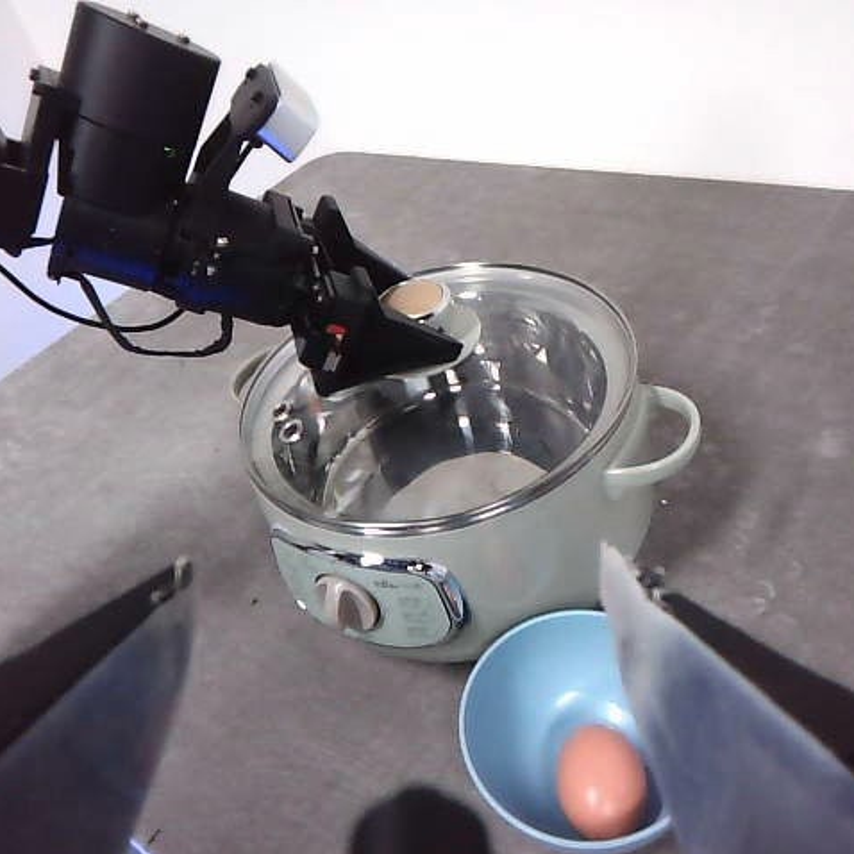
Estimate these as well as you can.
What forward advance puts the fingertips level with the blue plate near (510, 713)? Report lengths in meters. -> Approx. 0.227 m.
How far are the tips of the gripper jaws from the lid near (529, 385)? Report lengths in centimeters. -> I'd put it at 41.1 cm.
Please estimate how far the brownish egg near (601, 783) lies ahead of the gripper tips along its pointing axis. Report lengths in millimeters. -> 178 mm along the approach axis.
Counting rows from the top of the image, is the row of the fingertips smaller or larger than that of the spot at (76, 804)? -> The row number is smaller for the fingertips.
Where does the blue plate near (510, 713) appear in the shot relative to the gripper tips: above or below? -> In the shot, the blue plate near (510, 713) is below the gripper tips.
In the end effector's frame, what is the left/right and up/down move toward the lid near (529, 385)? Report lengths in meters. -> It's 0.082 m to the right and 0.095 m down.
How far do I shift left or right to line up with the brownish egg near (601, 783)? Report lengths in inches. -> 3.6 in to the right, approximately.
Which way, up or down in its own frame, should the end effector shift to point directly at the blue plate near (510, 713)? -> Go down.
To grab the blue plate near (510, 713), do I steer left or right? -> right
